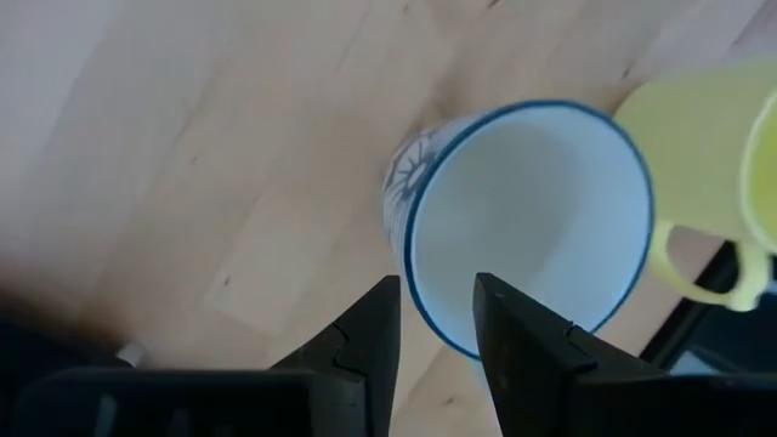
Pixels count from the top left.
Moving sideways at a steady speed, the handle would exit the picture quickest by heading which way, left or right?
right
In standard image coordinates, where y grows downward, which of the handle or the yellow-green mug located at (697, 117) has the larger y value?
the handle
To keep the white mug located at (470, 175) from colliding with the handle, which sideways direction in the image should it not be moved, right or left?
right
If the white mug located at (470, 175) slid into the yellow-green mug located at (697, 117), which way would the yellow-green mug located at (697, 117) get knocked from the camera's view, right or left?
right
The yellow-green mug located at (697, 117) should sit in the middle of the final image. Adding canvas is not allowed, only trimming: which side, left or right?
left
